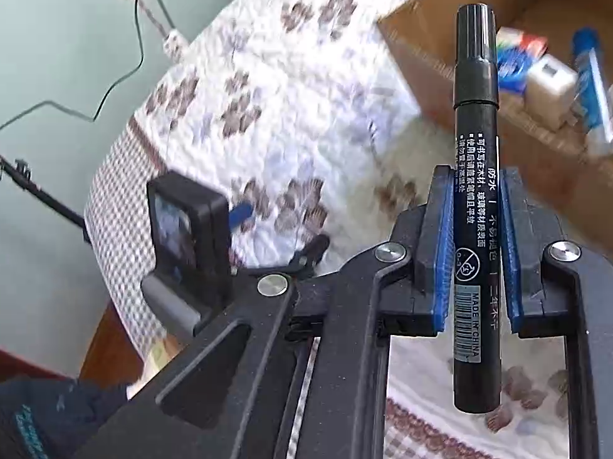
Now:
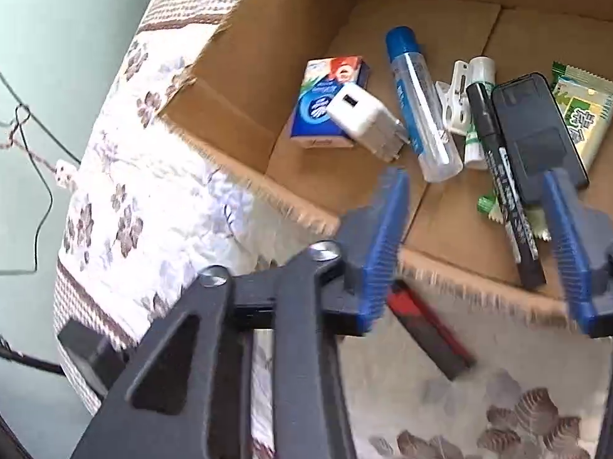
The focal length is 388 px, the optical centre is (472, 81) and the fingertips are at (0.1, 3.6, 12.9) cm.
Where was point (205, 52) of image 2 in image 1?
out of view
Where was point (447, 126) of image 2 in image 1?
out of view
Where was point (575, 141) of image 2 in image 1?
out of view
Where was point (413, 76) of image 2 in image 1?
[596, 69]
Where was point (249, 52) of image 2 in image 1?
[457, 3]
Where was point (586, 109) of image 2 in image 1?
out of view
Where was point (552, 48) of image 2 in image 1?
out of view
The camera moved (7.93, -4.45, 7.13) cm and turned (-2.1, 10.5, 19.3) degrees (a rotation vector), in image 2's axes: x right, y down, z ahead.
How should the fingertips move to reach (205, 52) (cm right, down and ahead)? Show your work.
Same point in image 1: out of view, so can't triangulate
Depth ≈ 23.6 cm
Right of the camera ≈ -19.7 cm
Down from the camera ≈ -2.1 cm
Offset = (right, down, depth) - fingertips = (-19.7, -2.1, 23.6) - (0.1, 3.6, 12.9) = (-19.8, -5.7, 10.7) cm
Is that point where the fingertips would close? no
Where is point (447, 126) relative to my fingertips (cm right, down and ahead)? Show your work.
Same point in image 1: out of view, so can't triangulate
Depth ≈ 26.9 cm
Right of the camera = (x - centre x) · depth / focal length = (447 - 472) · 26.9 / 388 = -1.7 cm
Down from the camera = (y - centre y) · depth / focal length = (126 - 81) · 26.9 / 388 = 3.1 cm
Offset = (right, down, depth) - fingertips = (-1.7, 3.1, 26.9) - (0.1, 3.6, 12.9) = (-1.8, -0.5, 14.0) cm
Is that point where the fingertips would close? no
